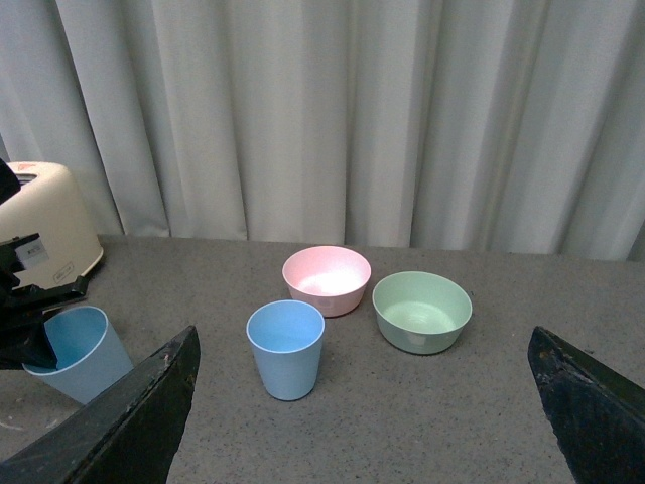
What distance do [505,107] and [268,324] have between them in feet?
1.510

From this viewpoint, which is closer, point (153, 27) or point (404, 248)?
point (153, 27)

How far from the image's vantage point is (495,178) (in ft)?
2.165

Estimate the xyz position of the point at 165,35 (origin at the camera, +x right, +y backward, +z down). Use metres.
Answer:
(-0.208, -0.526, -0.279)

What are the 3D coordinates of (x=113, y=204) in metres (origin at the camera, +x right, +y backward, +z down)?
(-0.368, -0.701, -0.075)

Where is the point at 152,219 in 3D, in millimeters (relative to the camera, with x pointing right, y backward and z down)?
(-301, -706, -49)

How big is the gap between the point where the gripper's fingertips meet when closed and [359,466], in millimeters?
314

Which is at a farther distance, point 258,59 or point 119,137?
point 119,137

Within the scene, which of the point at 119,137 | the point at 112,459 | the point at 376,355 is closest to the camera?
the point at 112,459

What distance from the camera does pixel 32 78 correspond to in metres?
0.572

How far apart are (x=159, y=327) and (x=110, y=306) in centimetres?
9.6

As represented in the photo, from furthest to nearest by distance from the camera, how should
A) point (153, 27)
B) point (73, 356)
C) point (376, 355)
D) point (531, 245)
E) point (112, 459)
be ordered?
point (531, 245)
point (153, 27)
point (376, 355)
point (73, 356)
point (112, 459)

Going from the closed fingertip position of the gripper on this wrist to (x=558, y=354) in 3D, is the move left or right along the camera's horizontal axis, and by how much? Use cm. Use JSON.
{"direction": "right", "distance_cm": 4.4}

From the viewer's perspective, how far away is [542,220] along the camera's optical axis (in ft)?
2.174

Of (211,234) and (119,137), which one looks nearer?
(119,137)

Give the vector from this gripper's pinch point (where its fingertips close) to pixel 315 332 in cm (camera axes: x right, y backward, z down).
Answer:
(-1.5, -32.5, 6.8)

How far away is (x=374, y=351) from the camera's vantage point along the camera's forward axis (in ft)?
1.583

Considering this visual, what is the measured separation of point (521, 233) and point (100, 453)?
739 millimetres

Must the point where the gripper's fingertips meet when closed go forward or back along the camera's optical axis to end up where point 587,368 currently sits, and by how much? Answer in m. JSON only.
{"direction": "back", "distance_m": 0.019}

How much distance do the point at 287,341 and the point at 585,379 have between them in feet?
1.274

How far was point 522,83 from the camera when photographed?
0.585 metres

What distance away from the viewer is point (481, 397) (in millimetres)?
423

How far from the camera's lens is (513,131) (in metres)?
0.626

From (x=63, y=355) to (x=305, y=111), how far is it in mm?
422

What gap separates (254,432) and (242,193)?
40.7 centimetres

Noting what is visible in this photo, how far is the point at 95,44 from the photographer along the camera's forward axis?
53.5 centimetres

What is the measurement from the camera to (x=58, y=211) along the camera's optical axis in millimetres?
543
